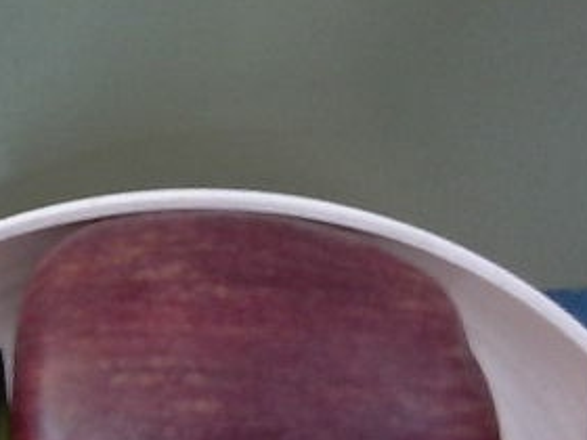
By my estimate, the spot at pixel column 32, row 82 is 7 inches from the camera.
In this image, the depth of the apple at column 252, row 436 is roughly 5 inches.
Of the spot at pixel column 105, row 403 and the spot at pixel column 432, row 116, nearest the camera position is the spot at pixel column 105, row 403.
The spot at pixel column 193, row 288 lies at roughly 5 inches from the camera.
The nearer to the camera, of the spot at pixel column 435, row 202 and the spot at pixel column 403, row 384, is the spot at pixel column 403, row 384.
